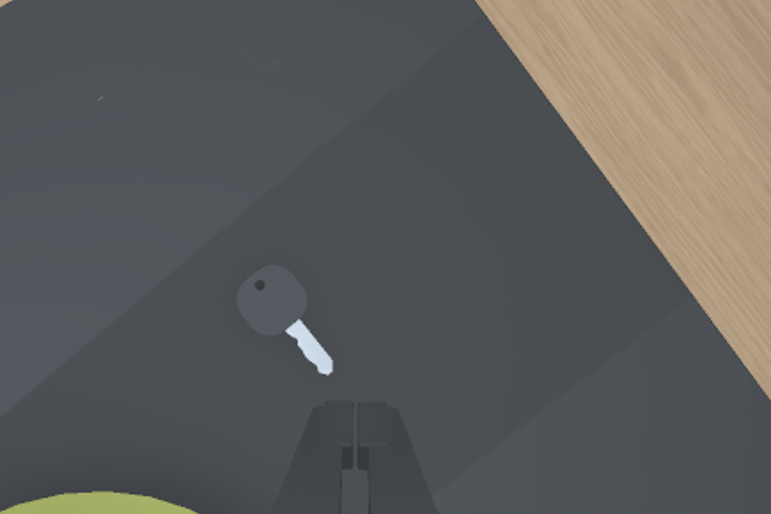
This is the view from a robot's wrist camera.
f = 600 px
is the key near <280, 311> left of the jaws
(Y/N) Y.
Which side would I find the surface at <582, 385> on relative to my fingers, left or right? right
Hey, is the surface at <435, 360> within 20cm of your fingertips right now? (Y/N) Y.
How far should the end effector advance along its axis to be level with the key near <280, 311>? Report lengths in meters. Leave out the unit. 0.084
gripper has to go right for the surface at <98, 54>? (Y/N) N.
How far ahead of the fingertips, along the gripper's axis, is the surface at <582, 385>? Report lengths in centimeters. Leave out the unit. 8.4
